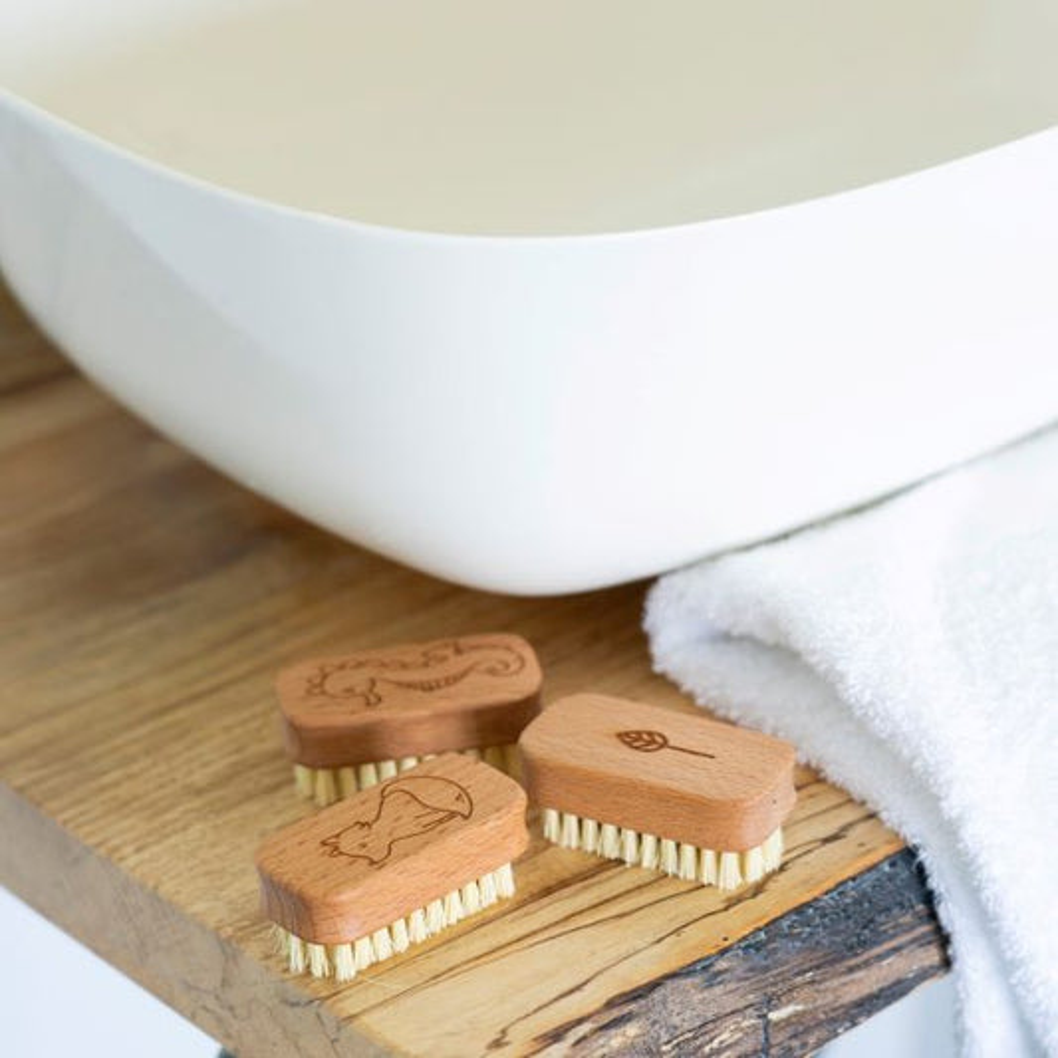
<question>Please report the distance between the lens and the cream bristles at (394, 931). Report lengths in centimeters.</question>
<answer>100.1 centimeters</answer>
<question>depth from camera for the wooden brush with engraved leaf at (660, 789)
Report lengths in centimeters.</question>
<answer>101.7 centimeters</answer>
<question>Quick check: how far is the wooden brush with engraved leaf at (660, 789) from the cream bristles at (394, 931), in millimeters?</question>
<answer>98 millimeters</answer>
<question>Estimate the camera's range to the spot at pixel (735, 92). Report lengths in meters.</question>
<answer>1.454 meters</answer>
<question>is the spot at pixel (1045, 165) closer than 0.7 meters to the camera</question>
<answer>no</answer>
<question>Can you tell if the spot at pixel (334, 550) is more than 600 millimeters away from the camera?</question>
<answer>yes</answer>
